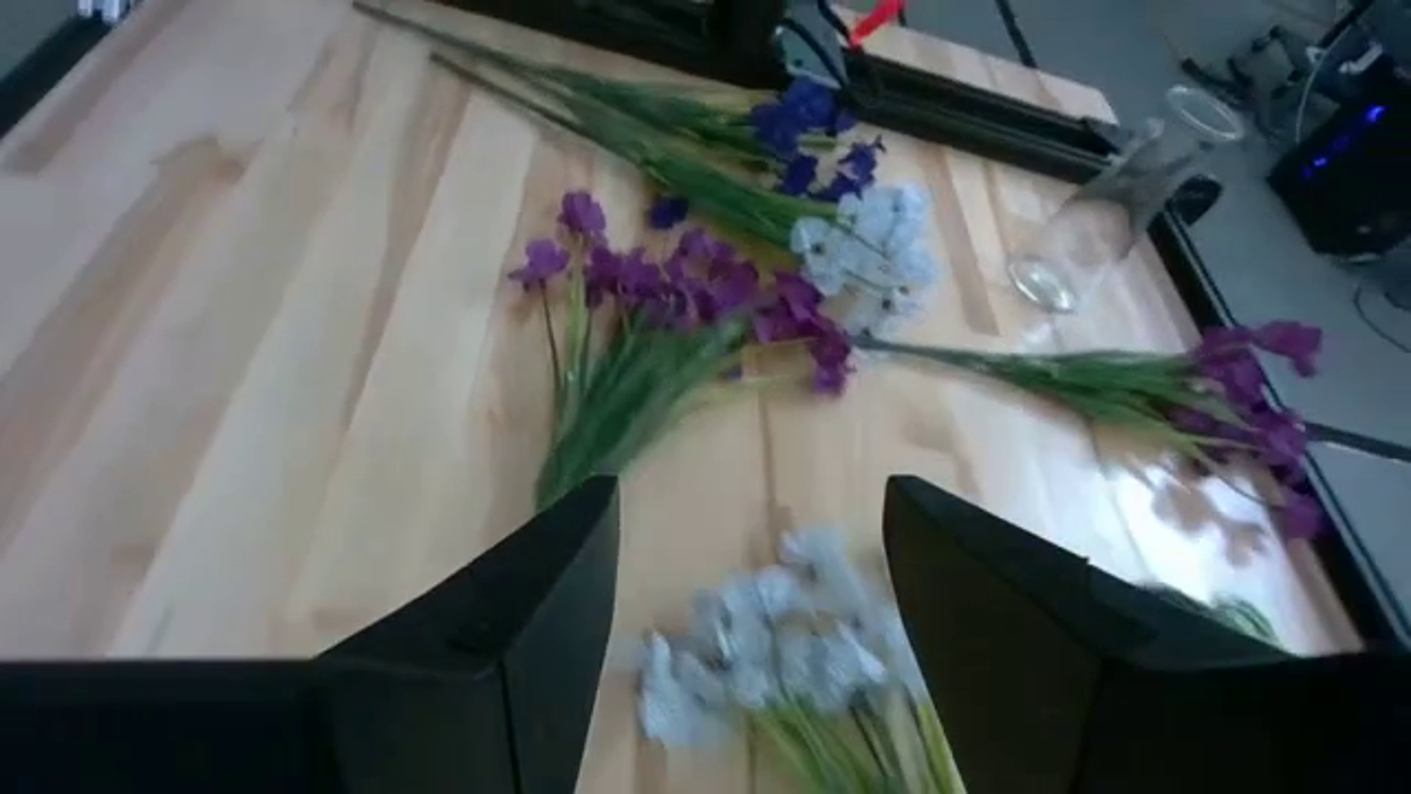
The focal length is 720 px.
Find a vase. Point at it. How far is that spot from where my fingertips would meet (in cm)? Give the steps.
Where the fingertips would meet: at (770, 513), depth ≈ 10.9 cm
Vase: at (1085, 239), depth ≈ 45.8 cm
Forward = object depth − fingertip depth = 45.8 − 10.9 = 34.9 cm
Right of the fingertips ≈ 23.7 cm
Down from the fingertips ≈ -11.6 cm
Total distance = √(forward² + right² + down²) = √(34.9² + 23.7² + (-11.6)²) = 43.8 cm
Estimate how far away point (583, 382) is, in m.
0.342
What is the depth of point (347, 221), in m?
0.360
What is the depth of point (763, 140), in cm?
46.4
